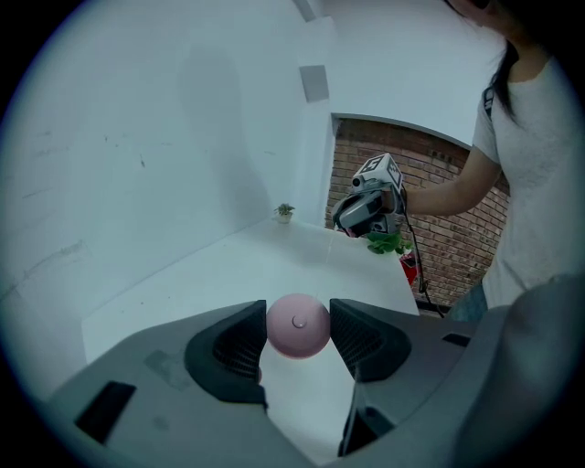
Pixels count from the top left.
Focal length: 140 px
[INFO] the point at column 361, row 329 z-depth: 59mm
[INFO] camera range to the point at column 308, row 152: 781mm
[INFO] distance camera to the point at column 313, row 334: 79mm
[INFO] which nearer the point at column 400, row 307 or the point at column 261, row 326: the point at column 261, row 326
